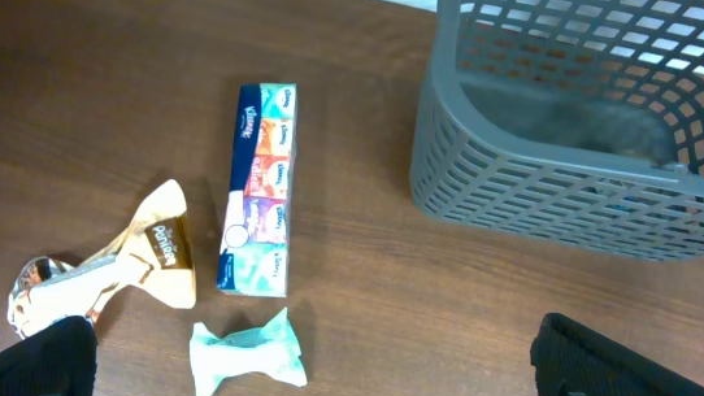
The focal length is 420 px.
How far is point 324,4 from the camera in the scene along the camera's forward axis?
2.218 ft

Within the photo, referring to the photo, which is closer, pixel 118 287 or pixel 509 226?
pixel 118 287

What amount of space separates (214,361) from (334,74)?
1.383 ft

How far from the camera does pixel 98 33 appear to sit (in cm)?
60.9

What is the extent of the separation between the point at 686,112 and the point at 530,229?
0.976 ft

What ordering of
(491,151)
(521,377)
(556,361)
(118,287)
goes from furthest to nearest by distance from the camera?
1. (521,377)
2. (118,287)
3. (491,151)
4. (556,361)

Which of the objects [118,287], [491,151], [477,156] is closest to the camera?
[491,151]

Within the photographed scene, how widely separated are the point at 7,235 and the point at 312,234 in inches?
14.63

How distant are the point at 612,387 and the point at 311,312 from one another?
451 millimetres

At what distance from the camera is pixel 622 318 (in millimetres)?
543

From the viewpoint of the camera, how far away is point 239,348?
43.2 centimetres

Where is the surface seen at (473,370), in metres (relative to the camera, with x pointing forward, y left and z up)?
(0.500, -0.141, -0.201)

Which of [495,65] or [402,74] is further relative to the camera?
[402,74]

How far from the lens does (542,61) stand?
0.582 m

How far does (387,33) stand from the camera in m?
0.669

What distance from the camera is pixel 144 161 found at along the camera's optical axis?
545 millimetres

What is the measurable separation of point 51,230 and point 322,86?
1.325 feet

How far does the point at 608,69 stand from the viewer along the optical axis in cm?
57.6

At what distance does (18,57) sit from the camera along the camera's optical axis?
57.9 cm

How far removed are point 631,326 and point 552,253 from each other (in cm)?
12.5

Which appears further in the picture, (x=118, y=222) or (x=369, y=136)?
(x=369, y=136)

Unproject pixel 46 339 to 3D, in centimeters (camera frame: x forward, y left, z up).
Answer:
(7.7, 5.8, -2.7)

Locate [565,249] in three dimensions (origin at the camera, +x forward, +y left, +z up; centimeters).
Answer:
(56.8, -28.1, -6.8)
